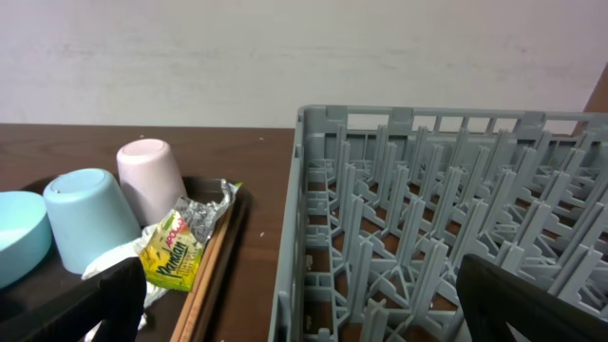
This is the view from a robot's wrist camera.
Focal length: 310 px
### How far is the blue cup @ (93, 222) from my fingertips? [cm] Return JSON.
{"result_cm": 26.7}

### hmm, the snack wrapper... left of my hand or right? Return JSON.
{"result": "left"}

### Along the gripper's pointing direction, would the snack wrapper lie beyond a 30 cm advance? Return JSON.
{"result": false}

